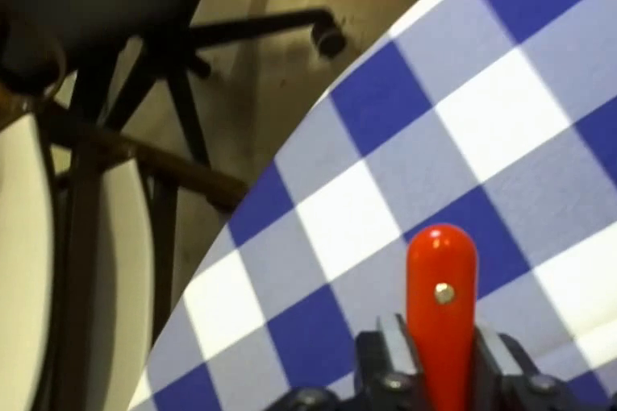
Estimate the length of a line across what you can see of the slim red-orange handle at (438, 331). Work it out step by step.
Actual size ≈ 1.6 cm
Endpoints: (408, 331), (472, 333)
Apparent size = √((472 - 408)² + (333 - 331)²) = 64 px
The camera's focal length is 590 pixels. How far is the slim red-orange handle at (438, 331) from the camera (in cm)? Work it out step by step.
Distance = focal length × actual size / apparent size = 590 × 1.6 / 64 = 14.8 cm
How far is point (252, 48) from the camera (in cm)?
132.0
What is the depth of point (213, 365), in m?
0.313
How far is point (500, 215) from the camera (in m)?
0.247
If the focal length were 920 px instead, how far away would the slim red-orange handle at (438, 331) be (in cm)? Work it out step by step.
Distance = focal length × actual size / apparent size = 920 × 1.6 / 64 = 23.0 cm
